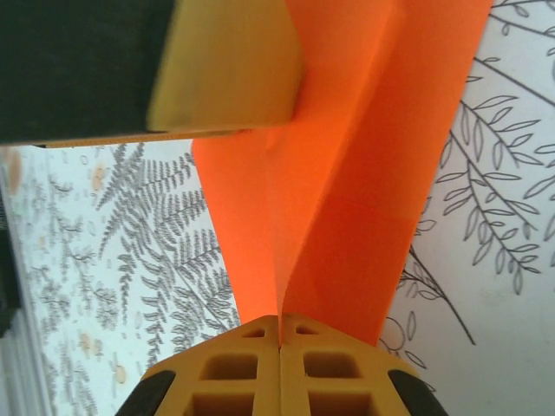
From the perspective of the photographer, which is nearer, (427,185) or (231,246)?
(427,185)

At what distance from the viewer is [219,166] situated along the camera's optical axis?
13.3cm

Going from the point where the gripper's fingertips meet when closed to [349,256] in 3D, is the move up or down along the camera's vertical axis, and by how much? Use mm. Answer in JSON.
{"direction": "up", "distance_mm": 21}

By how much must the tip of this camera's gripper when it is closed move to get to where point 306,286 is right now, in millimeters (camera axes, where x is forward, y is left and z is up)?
(8, -8, 11)

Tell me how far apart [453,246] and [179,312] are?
111mm

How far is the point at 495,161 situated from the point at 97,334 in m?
0.20

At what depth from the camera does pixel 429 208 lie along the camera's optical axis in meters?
0.09

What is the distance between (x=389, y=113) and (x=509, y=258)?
44 millimetres

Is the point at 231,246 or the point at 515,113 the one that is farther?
the point at 231,246

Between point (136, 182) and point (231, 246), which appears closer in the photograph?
point (231, 246)

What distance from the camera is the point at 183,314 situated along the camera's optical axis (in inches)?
5.66

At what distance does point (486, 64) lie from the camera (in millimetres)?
80

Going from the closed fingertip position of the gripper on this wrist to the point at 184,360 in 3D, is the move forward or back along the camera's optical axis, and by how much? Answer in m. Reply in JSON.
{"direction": "back", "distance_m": 0.026}

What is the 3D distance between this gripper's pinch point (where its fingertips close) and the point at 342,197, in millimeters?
41

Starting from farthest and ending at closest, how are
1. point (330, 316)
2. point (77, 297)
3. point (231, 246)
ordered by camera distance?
point (77, 297), point (231, 246), point (330, 316)

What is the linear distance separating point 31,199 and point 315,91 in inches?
10.58

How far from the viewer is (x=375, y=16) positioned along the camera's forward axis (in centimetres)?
8.9

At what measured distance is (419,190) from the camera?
8.7 centimetres

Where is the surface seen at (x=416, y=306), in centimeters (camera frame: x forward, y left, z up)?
(8.7, -3.5, -2.5)

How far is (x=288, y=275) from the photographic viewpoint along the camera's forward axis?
10.6cm

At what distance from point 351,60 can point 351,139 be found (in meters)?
0.02

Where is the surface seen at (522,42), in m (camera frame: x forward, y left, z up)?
(0.076, -0.055, 0.037)

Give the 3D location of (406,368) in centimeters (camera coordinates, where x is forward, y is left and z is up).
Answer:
(6.4, -2.4, -3.1)

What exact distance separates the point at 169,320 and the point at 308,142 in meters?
0.10

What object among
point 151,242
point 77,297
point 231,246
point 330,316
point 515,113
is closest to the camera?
point 515,113

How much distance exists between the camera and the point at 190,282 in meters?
0.14

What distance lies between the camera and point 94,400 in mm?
188
